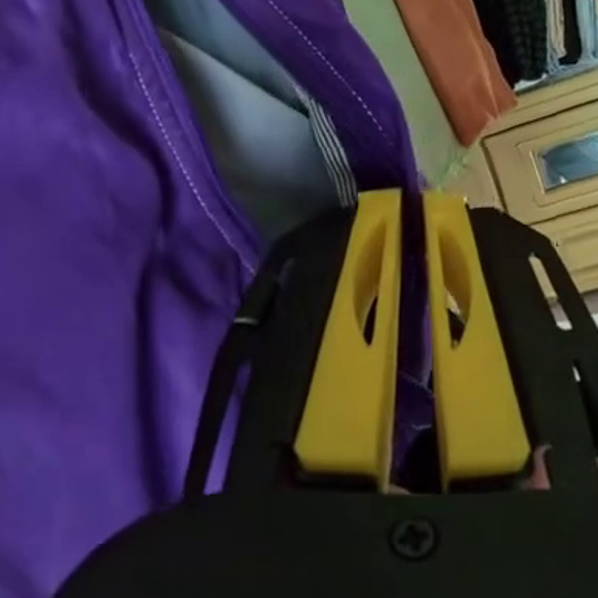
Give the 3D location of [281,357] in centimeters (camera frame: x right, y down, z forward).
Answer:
(-0.4, 1.1, 8.6)

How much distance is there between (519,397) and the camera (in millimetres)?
70

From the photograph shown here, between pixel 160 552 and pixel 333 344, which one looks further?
pixel 333 344

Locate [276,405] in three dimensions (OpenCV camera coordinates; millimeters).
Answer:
(-4, 19, 79)

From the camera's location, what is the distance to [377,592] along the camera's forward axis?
4.9 cm

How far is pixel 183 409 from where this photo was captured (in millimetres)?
182

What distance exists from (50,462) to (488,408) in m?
0.139

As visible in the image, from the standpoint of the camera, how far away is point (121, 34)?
0.164 meters

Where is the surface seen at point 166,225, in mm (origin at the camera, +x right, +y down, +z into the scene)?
(-58, -30, 188)

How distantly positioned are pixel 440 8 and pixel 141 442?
0.701 meters

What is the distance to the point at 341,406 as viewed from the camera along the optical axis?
7.7cm

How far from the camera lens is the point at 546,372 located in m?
0.071

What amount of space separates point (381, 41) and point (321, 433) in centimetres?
54.7

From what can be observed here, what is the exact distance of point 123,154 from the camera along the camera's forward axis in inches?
6.75

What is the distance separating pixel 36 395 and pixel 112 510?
47mm

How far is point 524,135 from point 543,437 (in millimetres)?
1590

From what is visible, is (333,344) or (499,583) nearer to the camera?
(499,583)

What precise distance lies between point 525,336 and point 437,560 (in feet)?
0.152

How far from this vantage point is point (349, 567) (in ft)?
0.171

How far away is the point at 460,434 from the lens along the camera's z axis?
0.225ft
